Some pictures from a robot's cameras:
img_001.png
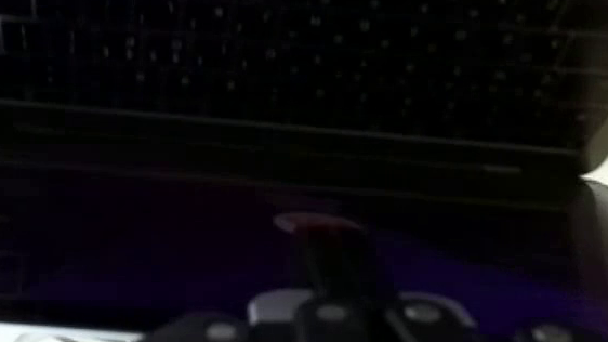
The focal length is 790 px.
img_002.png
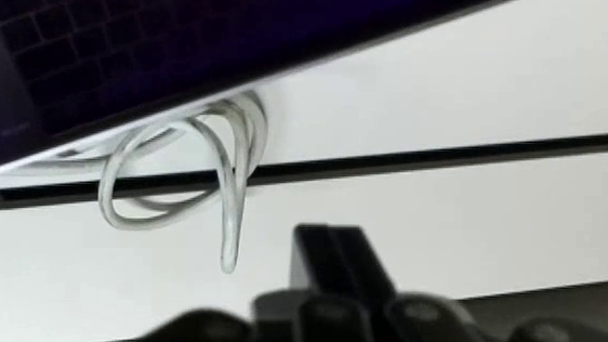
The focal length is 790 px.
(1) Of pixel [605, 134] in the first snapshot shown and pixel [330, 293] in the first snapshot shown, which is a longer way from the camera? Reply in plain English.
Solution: Pixel [605, 134] in the first snapshot shown lies farther out.
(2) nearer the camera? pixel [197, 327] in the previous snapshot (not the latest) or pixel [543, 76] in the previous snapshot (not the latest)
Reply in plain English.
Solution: Pixel [197, 327] in the previous snapshot (not the latest), by the look of it.
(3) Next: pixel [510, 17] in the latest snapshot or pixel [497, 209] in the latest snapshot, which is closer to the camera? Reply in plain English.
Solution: pixel [510, 17] in the latest snapshot
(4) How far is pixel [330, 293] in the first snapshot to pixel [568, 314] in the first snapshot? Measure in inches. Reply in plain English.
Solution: Looks like 4.1 inches.
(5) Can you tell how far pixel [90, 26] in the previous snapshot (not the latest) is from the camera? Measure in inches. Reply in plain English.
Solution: Around 12.2 inches.
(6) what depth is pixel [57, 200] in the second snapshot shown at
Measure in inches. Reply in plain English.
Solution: About 20.3 inches from the camera.
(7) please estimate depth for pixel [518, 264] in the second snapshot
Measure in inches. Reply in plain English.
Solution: 27.8 inches from the camera.
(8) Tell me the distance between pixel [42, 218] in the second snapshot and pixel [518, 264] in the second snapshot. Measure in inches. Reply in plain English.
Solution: My estimate is 16.0 inches.
